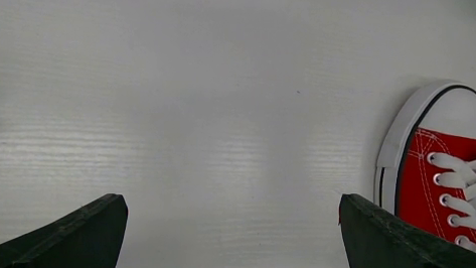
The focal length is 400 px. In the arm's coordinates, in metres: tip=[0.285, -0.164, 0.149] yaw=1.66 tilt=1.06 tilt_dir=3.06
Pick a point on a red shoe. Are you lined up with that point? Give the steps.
Red shoe: at (438, 180)
Spot straight below the gripper: (182, 209)
Error right in the picture ≈ 0.183 m
Error up in the picture ≈ 0.020 m
Picture right, in the arm's axes = (cos(yaw), sin(yaw)) = (cos(1.66), sin(1.66)) = (-0.089, 0.996)
Picture up, in the arm's axes = (-sin(yaw), cos(yaw)) = (-0.996, -0.089)
Move = error right · picture right + error up · picture up = 0.183 · (-0.089, 0.996) + 0.020 · (-0.996, -0.089) = (-0.036, 0.180) m
Target = tip + move = (0.285, -0.164) + (-0.036, 0.180) = (0.249, 0.016) m
Length of the move = √((-0.036)² + 0.180²) = 0.184 m
Lined up (within 0.02 m)? 0.184 ≥ 0.02, so no
